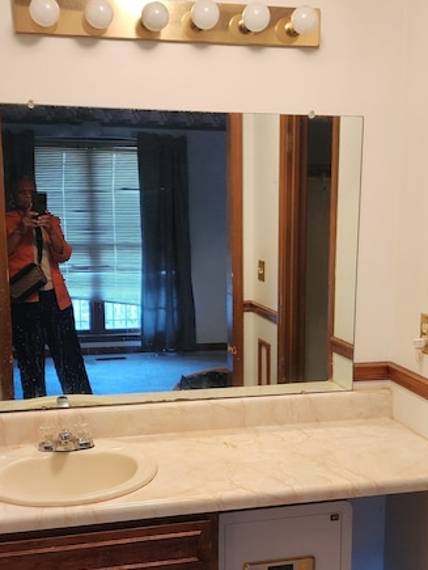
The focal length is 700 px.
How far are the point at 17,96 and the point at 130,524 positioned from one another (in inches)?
50.7

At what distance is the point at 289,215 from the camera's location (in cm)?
241

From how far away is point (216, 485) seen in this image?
1.89m

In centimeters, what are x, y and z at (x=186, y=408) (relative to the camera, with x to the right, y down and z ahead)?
(-9, 41, 233)

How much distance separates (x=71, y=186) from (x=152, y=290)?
1.35 feet

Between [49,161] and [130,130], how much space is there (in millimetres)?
268

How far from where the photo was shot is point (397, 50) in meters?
2.38

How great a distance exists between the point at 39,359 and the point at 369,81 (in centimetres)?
141

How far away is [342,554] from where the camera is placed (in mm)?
2077

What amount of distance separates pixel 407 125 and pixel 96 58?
40.3 inches

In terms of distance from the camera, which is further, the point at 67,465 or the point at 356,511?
the point at 356,511

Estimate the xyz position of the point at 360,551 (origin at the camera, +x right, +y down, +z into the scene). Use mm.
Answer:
(546, 990, 2538)

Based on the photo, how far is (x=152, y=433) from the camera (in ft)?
7.58

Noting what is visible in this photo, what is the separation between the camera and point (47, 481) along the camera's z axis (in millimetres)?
2111

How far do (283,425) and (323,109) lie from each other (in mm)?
1071

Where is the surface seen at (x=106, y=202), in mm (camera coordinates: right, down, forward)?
(-336, -256, 2259)

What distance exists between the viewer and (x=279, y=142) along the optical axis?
7.73ft

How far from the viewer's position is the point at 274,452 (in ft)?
7.06

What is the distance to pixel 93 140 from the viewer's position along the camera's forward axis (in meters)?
2.23
